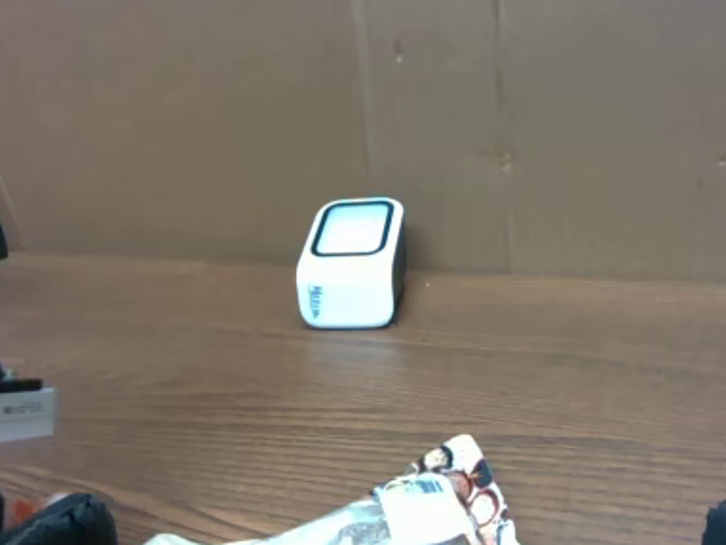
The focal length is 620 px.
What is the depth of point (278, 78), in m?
0.658
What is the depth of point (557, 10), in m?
0.528
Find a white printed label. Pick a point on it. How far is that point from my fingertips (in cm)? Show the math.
Where the fingertips would meet: pixel (411, 527), depth ≈ 9.5 cm
White printed label: pixel (424, 511), depth ≈ 30.9 cm
Forward = object depth − fingertip depth = 30.9 − 9.5 = 21.4 cm
Right of the fingertips ≈ 0.6 cm
Down from the fingertips ≈ 7.1 cm
Distance = √(forward² + right² + down²) = √(21.4² + 0.6² + 7.1²) = 22.6 cm
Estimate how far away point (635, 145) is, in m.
0.551
